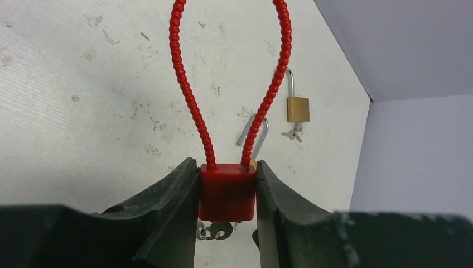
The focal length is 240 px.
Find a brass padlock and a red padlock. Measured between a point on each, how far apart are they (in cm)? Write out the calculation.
Brass padlock: pixel (298, 103), depth: about 50.0 cm
Red padlock: pixel (227, 183), depth: about 13.5 cm
Difference in the image plane: about 16.5 cm
Depth difference = 50.0 - 13.5 = 36.5 cm
Distance = sqrt(difference in the image plane^2 + depth difference^2) = sqrt(16.5^2 + 36.5^2) = 40.1 cm
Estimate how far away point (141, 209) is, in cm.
7.3
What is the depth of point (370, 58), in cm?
70.8
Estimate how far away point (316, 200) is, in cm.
58.6
